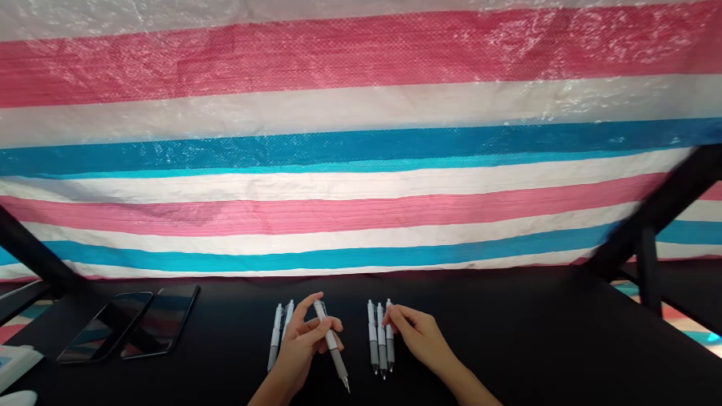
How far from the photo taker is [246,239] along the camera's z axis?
38.6cm

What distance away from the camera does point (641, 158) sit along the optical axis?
42.7 cm

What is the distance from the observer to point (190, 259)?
41.9cm

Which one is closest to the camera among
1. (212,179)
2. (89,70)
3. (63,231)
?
(89,70)

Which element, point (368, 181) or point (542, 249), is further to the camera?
point (542, 249)

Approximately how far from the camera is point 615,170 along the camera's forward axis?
0.425m

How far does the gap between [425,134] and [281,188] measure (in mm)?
210

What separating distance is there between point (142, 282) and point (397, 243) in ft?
1.949

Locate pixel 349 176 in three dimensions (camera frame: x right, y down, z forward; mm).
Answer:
(-16, -47, 344)

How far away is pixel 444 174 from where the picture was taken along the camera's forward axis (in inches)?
14.34

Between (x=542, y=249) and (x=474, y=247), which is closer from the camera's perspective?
(x=474, y=247)

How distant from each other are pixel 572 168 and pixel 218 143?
0.487 m

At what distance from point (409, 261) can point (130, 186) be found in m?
0.494

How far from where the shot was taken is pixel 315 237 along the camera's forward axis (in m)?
0.397

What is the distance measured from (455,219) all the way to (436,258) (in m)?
0.121

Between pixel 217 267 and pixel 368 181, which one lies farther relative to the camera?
pixel 217 267

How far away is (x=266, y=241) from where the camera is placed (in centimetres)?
39.2

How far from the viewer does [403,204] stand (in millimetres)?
390

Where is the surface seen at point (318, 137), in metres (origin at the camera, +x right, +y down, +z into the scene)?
(-0.052, -0.102, 0.299)

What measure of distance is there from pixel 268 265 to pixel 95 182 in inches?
12.72

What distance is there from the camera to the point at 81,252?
0.433 meters

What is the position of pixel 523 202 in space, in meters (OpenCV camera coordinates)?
(0.250, 0.000, 0.426)

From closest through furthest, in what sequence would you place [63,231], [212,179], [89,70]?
[89,70] < [212,179] < [63,231]
